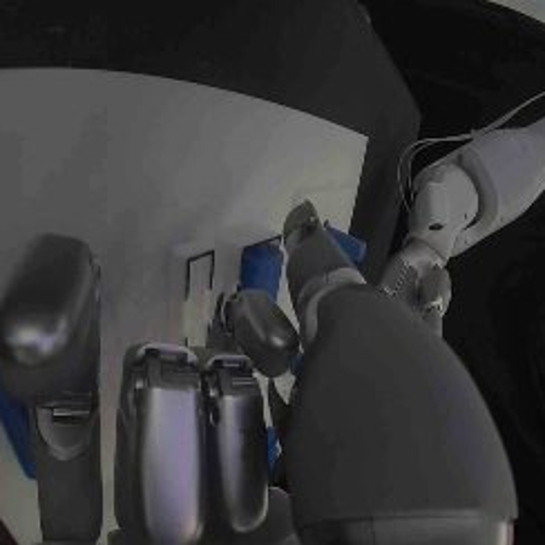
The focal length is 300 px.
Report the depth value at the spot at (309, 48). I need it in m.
0.20 metres.
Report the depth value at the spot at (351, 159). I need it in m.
0.33 metres.
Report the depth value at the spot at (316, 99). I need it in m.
0.23 metres.
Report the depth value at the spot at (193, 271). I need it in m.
0.16 metres.
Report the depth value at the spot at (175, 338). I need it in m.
0.16 metres.
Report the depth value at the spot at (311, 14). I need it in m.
0.19 metres.
